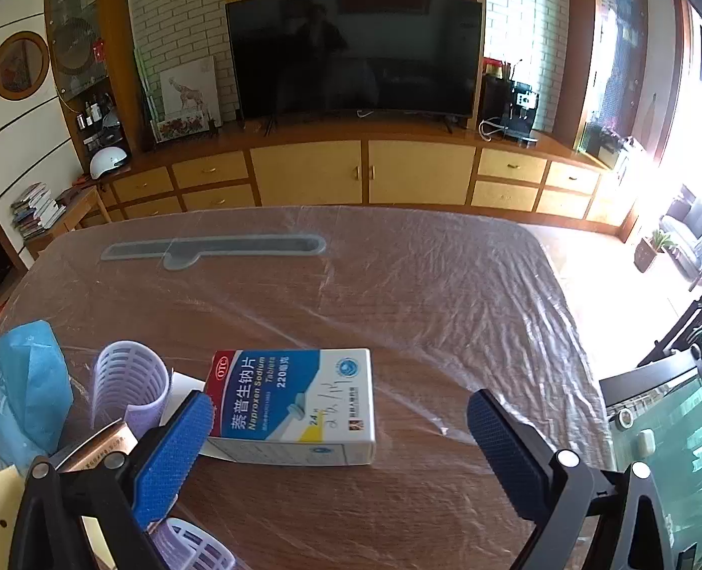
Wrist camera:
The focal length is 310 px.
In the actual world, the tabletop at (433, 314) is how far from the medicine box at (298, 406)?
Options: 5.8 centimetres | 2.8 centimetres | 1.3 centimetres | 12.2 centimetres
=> 12.2 centimetres
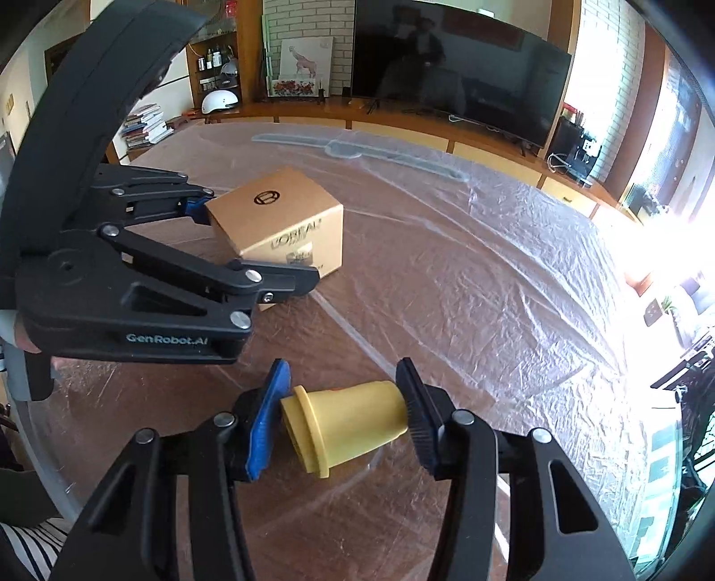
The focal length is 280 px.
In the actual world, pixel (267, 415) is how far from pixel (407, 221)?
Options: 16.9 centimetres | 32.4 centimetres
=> 16.9 centimetres
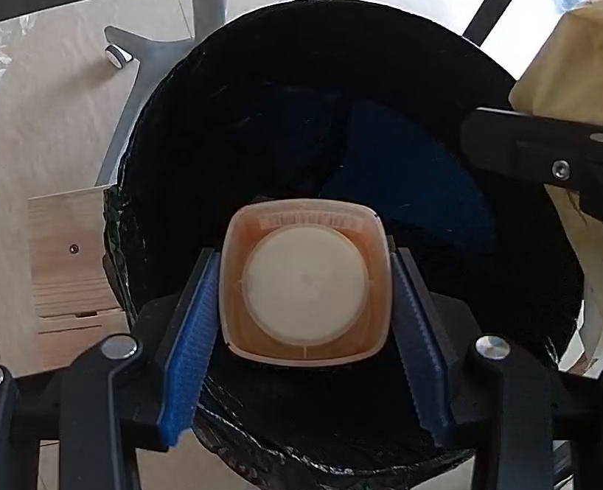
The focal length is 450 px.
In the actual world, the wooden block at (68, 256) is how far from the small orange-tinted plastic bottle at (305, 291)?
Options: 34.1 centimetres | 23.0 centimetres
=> 34.1 centimetres
